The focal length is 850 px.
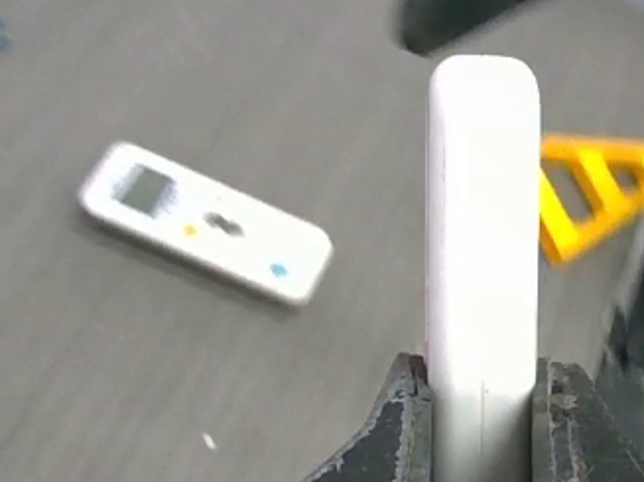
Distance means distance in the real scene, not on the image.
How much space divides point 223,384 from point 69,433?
77mm

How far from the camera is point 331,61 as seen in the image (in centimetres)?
61.3

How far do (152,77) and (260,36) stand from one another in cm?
8.3

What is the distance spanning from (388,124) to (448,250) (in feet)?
1.58

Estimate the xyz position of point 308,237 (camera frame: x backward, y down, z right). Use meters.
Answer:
(-0.508, -0.002, -0.006)

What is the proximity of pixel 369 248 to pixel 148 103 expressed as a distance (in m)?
0.16

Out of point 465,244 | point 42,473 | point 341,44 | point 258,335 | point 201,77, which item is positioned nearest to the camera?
point 465,244

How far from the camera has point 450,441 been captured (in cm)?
12.1

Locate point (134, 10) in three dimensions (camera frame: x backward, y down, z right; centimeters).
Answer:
(-60.2, -15.0, -11.7)

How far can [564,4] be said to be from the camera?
0.70m

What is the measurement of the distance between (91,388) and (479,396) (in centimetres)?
37.3

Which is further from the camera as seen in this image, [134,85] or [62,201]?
[134,85]

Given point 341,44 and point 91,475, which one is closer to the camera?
point 91,475

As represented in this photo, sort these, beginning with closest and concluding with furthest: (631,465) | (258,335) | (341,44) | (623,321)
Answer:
(631,465), (258,335), (623,321), (341,44)

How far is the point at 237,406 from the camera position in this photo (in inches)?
18.61

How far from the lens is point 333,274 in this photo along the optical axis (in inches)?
20.71

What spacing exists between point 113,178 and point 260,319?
0.367ft

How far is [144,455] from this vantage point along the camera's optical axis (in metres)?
0.45

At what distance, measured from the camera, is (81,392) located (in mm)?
463

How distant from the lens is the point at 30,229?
506mm

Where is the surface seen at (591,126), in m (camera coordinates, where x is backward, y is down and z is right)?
(-0.636, -0.089, 0.208)

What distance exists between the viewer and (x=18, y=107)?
546mm

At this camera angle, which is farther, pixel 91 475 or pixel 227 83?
pixel 227 83
